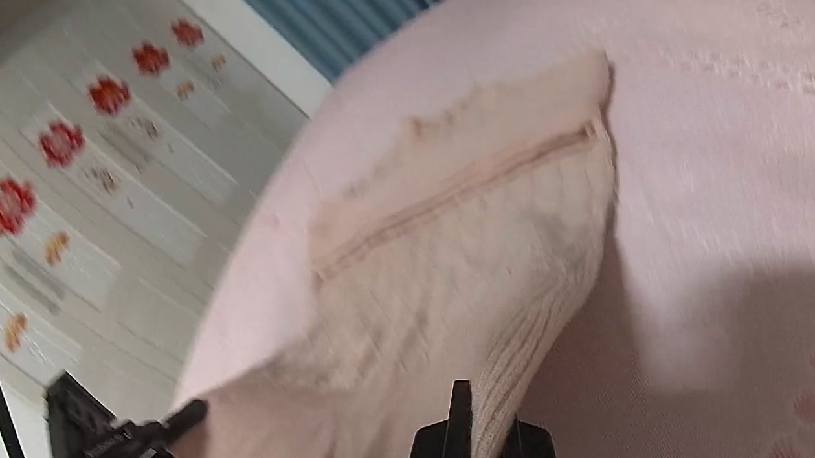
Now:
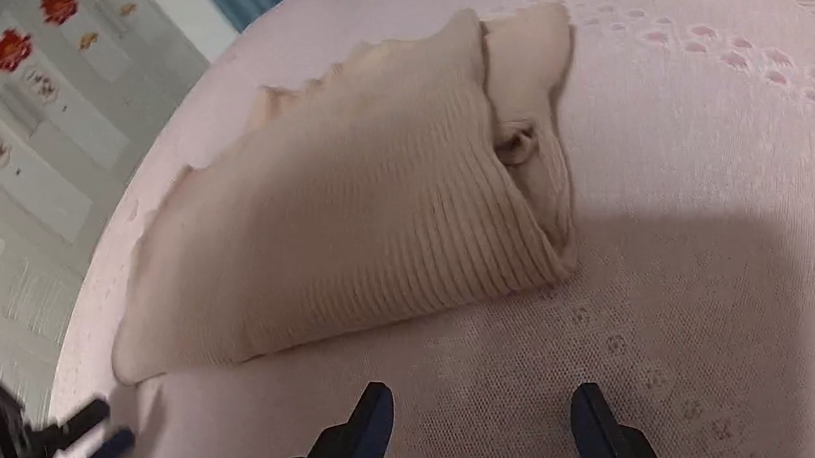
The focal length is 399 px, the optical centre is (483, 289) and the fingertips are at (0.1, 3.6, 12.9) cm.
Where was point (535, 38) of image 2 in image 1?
[588, 73]
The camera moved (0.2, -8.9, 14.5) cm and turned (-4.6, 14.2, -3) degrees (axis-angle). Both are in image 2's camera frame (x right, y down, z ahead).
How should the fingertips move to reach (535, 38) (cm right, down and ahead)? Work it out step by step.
Same point in image 1: (588, 73)
Lens distortion: too large to triangulate
Estimated depth ≈ 20.6 cm
Right of the camera ≈ 3.1 cm
Down from the camera ≈ -15.3 cm
Offset = (right, down, depth) − fingertips = (3.1, -15.3, 20.6) − (0.1, 3.6, 12.9) = (3.0, -18.9, 7.7) cm
Is that point where the fingertips would close? no
